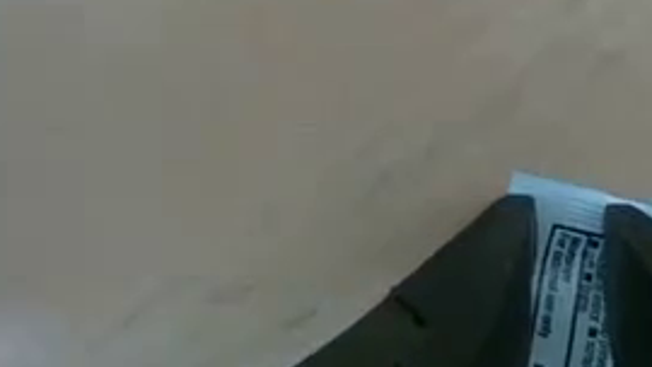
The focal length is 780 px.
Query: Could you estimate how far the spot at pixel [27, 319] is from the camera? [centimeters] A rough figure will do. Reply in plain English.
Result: In this image, the depth of the spot at pixel [27, 319] is roughly 9 centimeters.
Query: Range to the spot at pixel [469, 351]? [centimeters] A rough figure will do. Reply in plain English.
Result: The spot at pixel [469, 351] has a depth from the camera of 7 centimeters.
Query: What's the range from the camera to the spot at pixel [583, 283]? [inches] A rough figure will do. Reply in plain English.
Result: From where the picture was taken, the spot at pixel [583, 283] is about 4 inches away.
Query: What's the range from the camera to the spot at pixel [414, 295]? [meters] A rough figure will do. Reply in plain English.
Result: Looking through the camera, the spot at pixel [414, 295] is about 0.08 meters away.
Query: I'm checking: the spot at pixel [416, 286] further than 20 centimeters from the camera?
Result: no
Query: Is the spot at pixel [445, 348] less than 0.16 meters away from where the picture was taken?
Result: yes
